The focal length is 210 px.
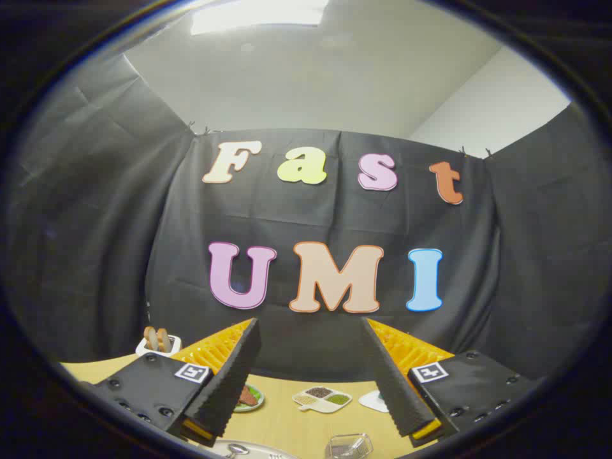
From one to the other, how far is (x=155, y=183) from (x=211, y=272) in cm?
64.1

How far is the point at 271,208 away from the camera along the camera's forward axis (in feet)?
2.950

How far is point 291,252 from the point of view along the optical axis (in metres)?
0.821

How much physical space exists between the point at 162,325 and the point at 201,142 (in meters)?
1.204

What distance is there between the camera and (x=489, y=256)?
0.703 metres

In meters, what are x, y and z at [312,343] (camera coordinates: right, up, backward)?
(0.018, -0.502, -0.690)

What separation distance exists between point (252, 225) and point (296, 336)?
0.551 meters

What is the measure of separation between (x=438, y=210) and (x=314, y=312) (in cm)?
75.7

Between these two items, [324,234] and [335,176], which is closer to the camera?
[324,234]

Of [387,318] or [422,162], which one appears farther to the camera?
[422,162]

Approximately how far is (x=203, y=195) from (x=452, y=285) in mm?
1247

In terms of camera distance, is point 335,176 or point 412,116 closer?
point 335,176

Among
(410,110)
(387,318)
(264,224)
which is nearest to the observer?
(387,318)

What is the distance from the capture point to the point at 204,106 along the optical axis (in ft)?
6.695

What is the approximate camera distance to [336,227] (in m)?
0.849

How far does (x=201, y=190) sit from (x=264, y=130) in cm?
55.4

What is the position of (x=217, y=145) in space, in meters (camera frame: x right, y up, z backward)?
(-0.537, 0.579, -1.083)

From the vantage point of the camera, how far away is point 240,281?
79.1 cm

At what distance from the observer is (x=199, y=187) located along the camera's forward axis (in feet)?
3.143

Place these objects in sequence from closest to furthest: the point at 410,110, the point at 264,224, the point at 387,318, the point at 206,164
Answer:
the point at 387,318, the point at 264,224, the point at 206,164, the point at 410,110

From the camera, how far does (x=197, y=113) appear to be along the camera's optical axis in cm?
213.7

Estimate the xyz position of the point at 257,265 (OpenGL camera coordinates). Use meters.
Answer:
(-0.195, -0.163, -0.805)

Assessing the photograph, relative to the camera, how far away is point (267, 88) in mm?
1885
